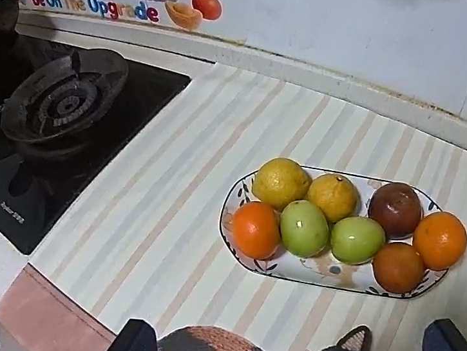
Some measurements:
Is the breadth of the dark red apple at (393, 205) smaller than 2.6 centimetres?

no

Check which of the white tray and the dark stove is farther from the camera.

the dark stove

